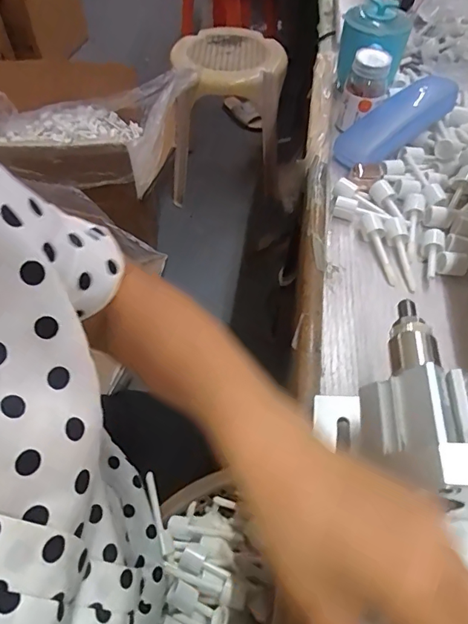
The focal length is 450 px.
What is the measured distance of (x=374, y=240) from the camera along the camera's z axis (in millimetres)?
430

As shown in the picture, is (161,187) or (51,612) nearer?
(51,612)

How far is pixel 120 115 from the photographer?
125.5 centimetres

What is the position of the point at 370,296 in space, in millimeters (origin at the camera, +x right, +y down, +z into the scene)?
(120, -14, 400)

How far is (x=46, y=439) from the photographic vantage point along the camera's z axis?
20.6 cm

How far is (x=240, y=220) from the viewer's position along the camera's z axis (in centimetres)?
160.8

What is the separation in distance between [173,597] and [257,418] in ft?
0.913

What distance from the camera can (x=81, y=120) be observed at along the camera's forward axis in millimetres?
1166

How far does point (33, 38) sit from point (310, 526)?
225.4 centimetres

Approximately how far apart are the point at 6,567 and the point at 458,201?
0.490m

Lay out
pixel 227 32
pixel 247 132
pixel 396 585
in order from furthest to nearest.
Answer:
pixel 247 132 → pixel 227 32 → pixel 396 585

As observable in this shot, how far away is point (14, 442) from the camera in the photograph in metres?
0.197

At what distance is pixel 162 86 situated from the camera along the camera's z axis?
3.910ft

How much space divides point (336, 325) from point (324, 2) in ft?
2.887

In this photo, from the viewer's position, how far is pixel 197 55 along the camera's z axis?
133.9cm

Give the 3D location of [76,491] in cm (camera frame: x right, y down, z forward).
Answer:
(-7.5, 8.5, 21.5)

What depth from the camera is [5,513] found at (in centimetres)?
19.2

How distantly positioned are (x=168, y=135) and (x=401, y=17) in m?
0.619

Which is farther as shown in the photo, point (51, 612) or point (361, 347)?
point (361, 347)

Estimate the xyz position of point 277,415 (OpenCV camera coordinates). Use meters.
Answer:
(0.020, 0.049, 0.215)

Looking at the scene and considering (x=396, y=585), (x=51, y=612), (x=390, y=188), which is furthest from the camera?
(x=390, y=188)

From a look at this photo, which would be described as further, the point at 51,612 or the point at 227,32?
the point at 227,32

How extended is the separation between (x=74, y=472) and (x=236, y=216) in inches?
57.65
